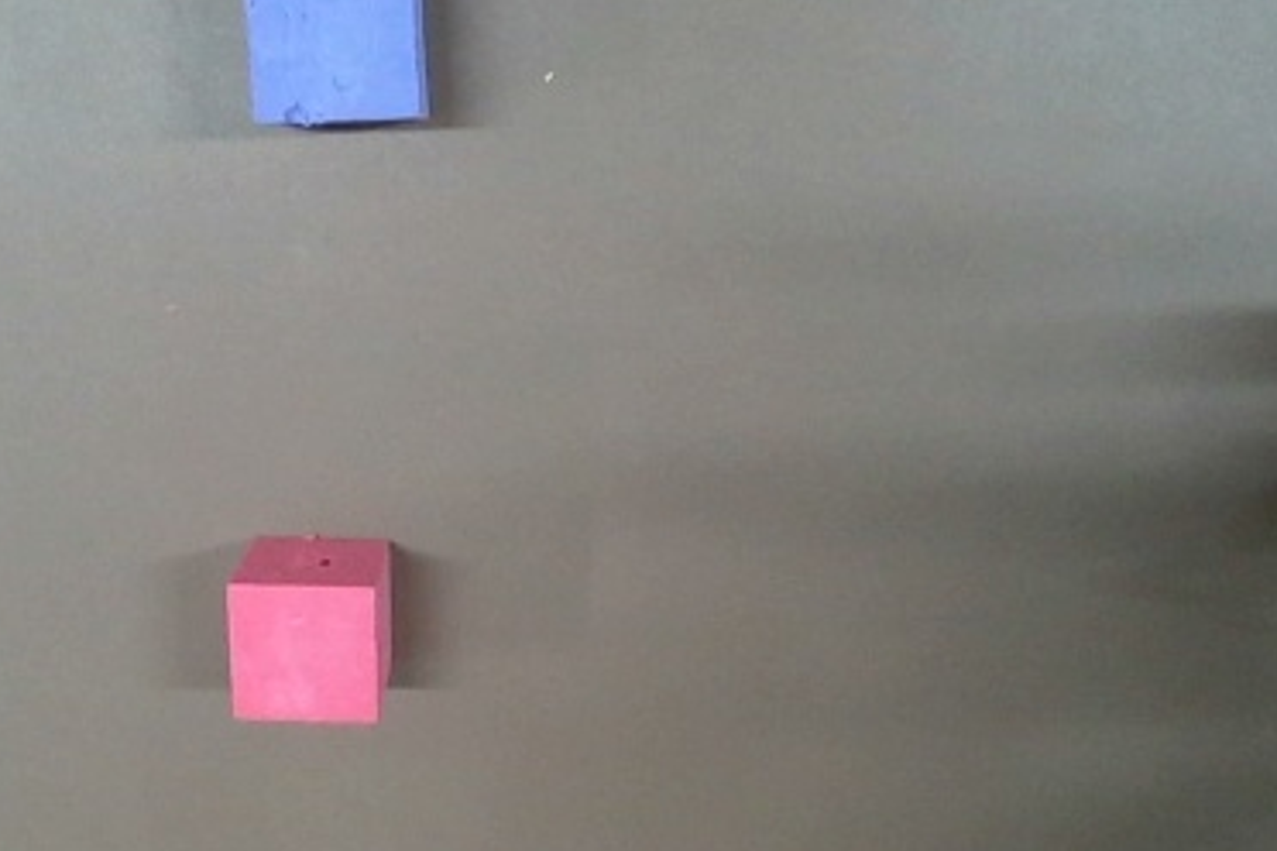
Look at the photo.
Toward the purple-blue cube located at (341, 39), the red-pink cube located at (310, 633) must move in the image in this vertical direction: up.
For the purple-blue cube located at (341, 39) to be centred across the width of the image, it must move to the right.
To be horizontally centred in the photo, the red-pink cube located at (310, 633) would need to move right.
